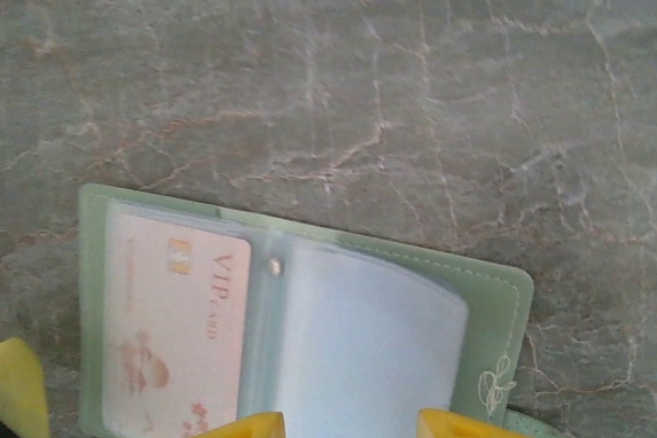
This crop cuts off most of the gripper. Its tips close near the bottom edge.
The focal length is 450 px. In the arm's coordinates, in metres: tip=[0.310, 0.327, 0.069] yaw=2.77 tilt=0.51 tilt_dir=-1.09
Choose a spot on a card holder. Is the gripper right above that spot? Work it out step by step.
Card holder: at (492, 335)
Spot straight below the gripper: (408, 360)
Offset right in the picture ≈ 0.024 m
Offset up in the picture ≈ 0.009 m
Picture right, in the arm's axes = (cos(yaw), sin(yaw)) = (cos(2.77), sin(2.77)) = (-0.932, 0.363)
Picture up, in the arm's axes = (-sin(yaw), cos(yaw)) = (-0.363, -0.932)
Move = offset right * picture right + offset up * picture up = 0.024 * (-0.932, 0.363) + 0.009 * (-0.363, -0.932) = (-0.026, 0.000) m
Target = tip + move = (0.310, 0.327) + (-0.026, 0.000) = (0.284, 0.327) m
Length of the move = sqrt((-0.026)^2 + 0.000^2) = 0.026 m
Lined up (within 0.02 m)? 0.026 >= 0.02, so no
